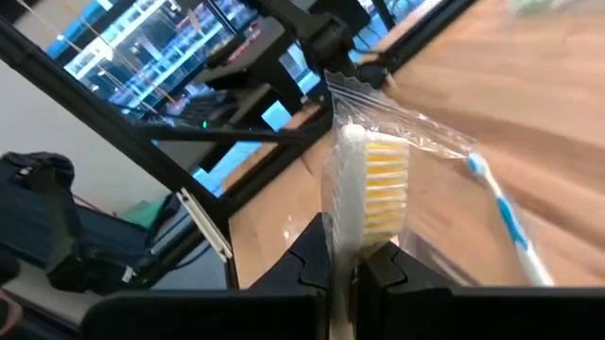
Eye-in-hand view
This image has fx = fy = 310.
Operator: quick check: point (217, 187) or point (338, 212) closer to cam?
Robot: point (338, 212)
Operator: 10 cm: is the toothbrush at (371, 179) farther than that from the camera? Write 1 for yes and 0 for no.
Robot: 0
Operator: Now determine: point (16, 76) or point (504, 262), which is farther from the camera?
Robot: point (16, 76)
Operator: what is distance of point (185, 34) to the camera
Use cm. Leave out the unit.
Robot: 302.0
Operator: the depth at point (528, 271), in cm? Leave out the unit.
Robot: 23.4
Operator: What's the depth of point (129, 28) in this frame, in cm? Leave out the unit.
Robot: 290.2
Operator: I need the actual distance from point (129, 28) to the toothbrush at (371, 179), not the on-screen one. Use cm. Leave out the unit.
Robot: 359.0
